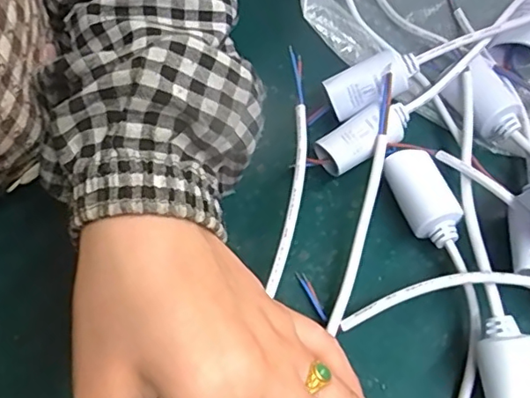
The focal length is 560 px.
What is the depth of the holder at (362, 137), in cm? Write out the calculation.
Edge pixels: (316, 156), (403, 107)
Physical size ≈ 5.3 cm
Apparent size = sqrt((403 - 316)^2 + (156 - 107)^2) = 100 px
Distance from the camera = focal length * physical size / apparent size = 560 * 5.3 / 100 = 29.7 cm
